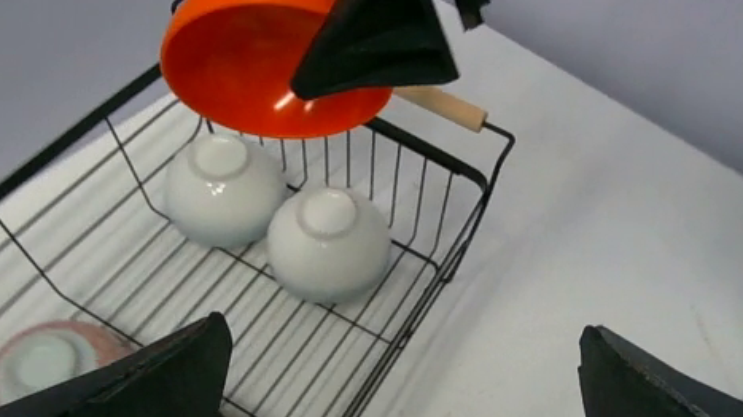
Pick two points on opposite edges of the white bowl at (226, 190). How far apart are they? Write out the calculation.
Actual span ≈ 10.9 cm
Edges: (166, 190), (285, 190)
Span in the image = 285 − 166 = 119 px
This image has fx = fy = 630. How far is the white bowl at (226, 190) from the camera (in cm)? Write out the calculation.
Depth = focal length × actual span ÷ span in the image = 630 × 10.9 ÷ 119 = 57.7 cm
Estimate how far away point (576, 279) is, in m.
0.653
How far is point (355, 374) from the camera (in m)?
0.568
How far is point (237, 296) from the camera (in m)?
0.591
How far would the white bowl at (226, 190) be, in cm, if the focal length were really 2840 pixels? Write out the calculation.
Depth = focal length × actual span ÷ span in the image = 2840 × 10.9 ÷ 119 = 260.1 cm
